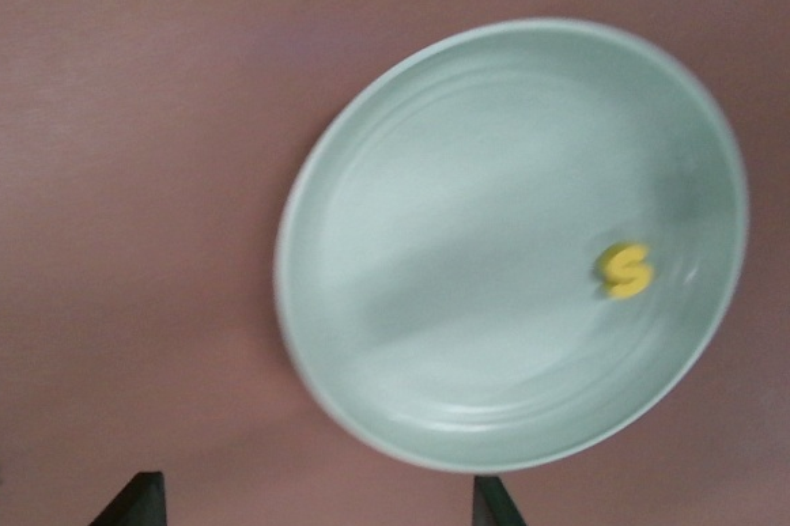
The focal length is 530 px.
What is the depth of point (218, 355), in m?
0.255
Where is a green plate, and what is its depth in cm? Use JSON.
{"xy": [465, 241], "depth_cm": 23.6}
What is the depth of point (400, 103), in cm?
20.6
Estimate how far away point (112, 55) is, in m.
0.204
